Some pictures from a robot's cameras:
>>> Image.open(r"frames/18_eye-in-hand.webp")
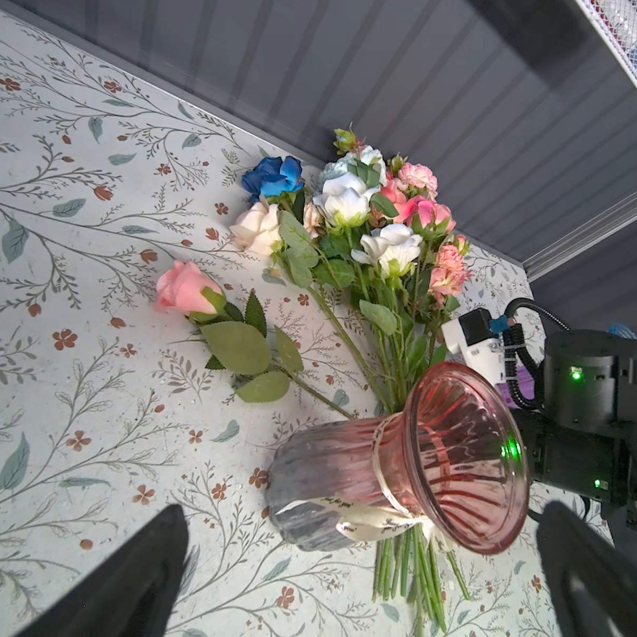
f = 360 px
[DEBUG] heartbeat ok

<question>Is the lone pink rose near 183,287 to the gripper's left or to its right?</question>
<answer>left</answer>
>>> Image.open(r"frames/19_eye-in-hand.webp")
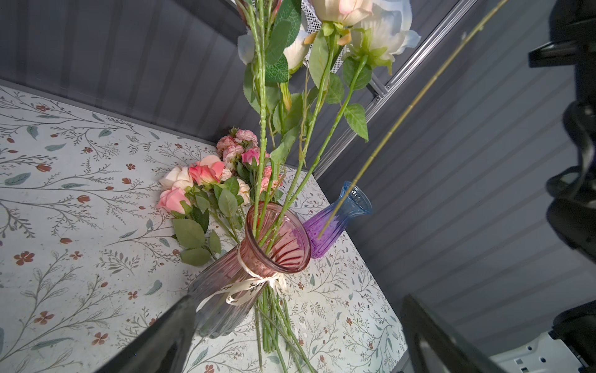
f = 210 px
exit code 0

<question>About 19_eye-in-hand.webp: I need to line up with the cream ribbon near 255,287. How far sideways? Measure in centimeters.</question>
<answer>left by 5.3</answer>
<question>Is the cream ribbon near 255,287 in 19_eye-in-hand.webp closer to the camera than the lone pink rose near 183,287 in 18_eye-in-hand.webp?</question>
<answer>Yes</answer>
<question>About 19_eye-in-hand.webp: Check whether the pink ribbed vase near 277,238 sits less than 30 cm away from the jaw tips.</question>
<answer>Yes</answer>
